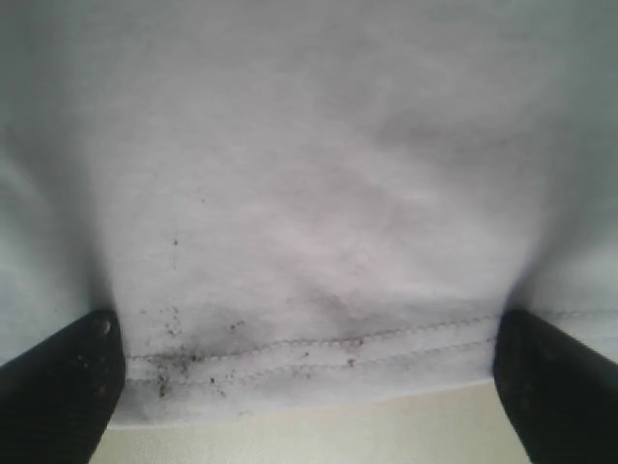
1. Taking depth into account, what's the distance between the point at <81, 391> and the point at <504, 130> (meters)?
Roughly 0.106 m.
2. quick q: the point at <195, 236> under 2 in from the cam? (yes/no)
No.
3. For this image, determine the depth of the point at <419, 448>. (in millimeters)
Estimated at 136 mm.
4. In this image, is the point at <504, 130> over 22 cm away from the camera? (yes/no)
No.
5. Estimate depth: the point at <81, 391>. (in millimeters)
It's roughly 100 mm from the lens.
